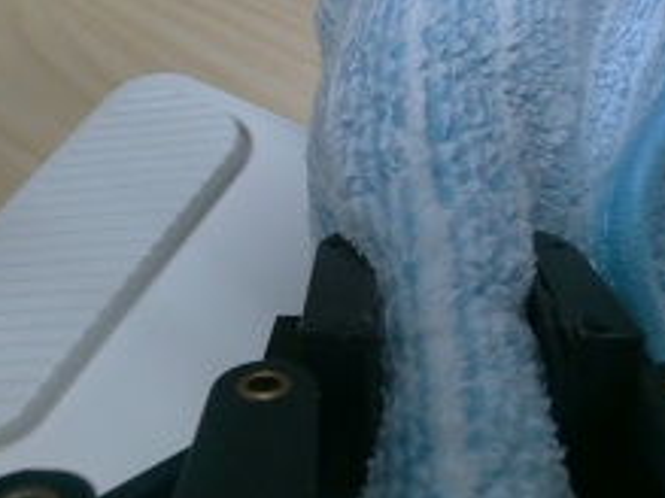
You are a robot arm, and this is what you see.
From where this photo was taken, how far away is the point at (x=453, y=280)?
(a) 36 millimetres
(b) 78 millimetres
(b)
At what distance from the camera does the point at (x=110, y=293) appear?
(a) 147 millimetres
(b) 71 millimetres
(c) 34 millimetres
(a)
How far does the point at (x=204, y=229) lie from the point of view of this shot?
(a) 151 millimetres
(b) 73 millimetres
(c) 313 millimetres
(a)
Estimate the real-world distance between the point at (x=651, y=302) and the point at (x=204, y=229).
(a) 160 millimetres
(b) 96 millimetres
(c) 58 millimetres
(d) 35 millimetres
(b)
Estimate the distance between the camera and the blue-and-white striped cloth seen at (x=508, y=101).
(a) 86 millimetres
(b) 173 millimetres
(a)
